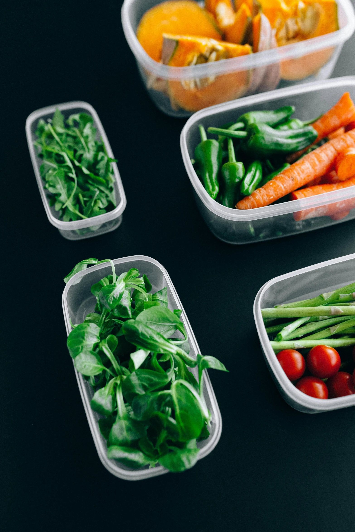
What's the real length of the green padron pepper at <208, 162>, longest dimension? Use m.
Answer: 0.065 meters.
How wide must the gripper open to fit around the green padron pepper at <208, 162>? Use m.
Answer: 0.022 meters.
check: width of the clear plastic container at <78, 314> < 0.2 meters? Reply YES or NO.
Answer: YES.
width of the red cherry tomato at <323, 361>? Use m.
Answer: 0.026 meters.
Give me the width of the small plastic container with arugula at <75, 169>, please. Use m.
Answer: 0.071 meters.
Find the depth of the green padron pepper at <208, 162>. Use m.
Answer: 0.525 meters.
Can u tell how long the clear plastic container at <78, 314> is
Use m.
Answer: 0.175 meters.
